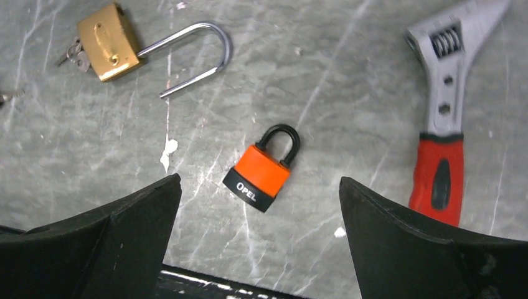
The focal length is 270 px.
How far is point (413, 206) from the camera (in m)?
0.212
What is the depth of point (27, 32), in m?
0.270
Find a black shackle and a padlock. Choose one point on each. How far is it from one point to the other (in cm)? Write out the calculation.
Black shackle: pixel (279, 128), depth ≈ 22.9 cm
Padlock: pixel (255, 179), depth ≈ 22.4 cm
Offset across the image ≈ 4.7 cm
Depth offset = 22.9 - 22.4 = 0.5 cm
Total distance = √(offset across the image² + depth offset²) = √(4.7² + 0.5²) = 4.7 cm
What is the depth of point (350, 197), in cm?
12.7
